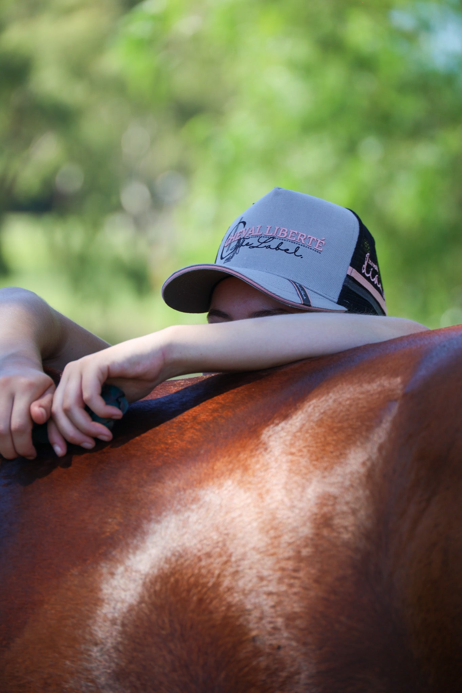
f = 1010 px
For this image, determine the depth of the point at column 53, row 460. Round it.
Answer: It's 82 centimeters away.
Say how much deeper the cap brim at column 209, row 275 sits than the point at column 260, row 371. Round it.
Answer: About 22 centimeters further away.
Which of the trucker cap at column 291, row 258 and the point at column 55, row 424 is at the front, depth-wise?
Answer: The nearer one is the point at column 55, row 424.
How far back from the lens is the point at column 320, row 290? Round it.
Answer: The point at column 320, row 290 sits about 105 centimeters away.
